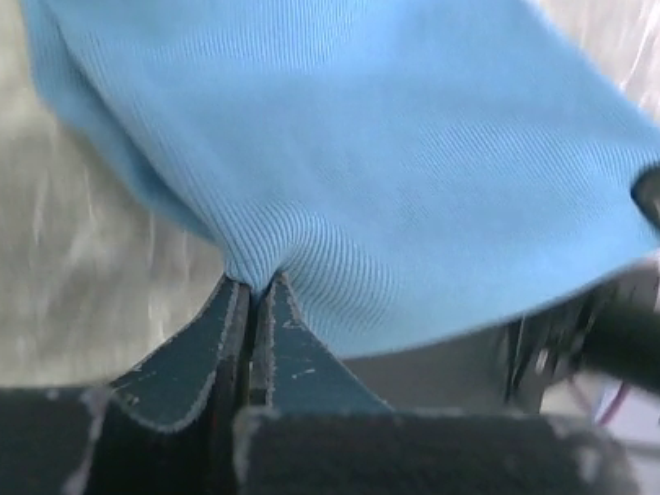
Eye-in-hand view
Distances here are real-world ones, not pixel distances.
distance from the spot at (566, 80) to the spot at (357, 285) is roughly 12.9 cm
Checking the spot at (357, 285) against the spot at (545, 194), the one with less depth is the spot at (357, 285).
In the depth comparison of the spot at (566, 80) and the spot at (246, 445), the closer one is the spot at (246, 445).
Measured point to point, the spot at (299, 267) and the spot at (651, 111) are 41.5 cm apart.
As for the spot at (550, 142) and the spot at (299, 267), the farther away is the spot at (550, 142).
